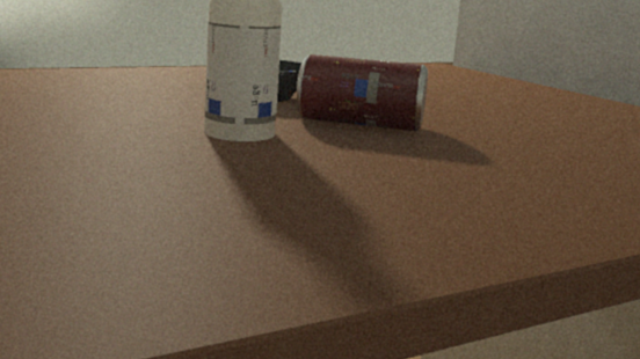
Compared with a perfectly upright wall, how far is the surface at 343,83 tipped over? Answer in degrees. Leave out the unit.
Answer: 20
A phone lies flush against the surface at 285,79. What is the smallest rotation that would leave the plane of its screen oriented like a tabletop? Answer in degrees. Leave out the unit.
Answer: 57
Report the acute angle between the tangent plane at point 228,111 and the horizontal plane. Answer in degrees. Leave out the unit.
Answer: 90
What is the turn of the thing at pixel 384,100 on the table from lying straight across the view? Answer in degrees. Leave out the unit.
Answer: 12
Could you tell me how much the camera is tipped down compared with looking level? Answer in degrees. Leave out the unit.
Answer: 17
